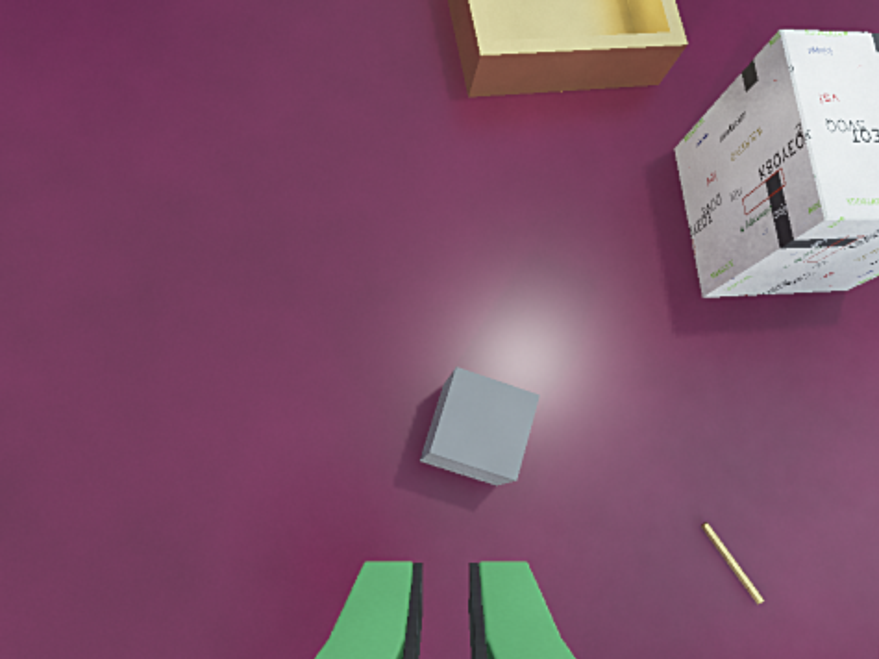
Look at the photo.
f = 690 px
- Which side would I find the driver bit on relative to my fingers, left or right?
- right
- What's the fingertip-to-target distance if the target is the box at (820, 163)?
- 7.2 inches
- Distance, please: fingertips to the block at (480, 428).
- 4.3 inches
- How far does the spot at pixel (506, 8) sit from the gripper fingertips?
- 10.5 inches
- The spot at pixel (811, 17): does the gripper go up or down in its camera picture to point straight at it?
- up
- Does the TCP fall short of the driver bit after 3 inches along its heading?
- yes
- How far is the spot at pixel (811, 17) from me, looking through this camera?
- 13.3 inches
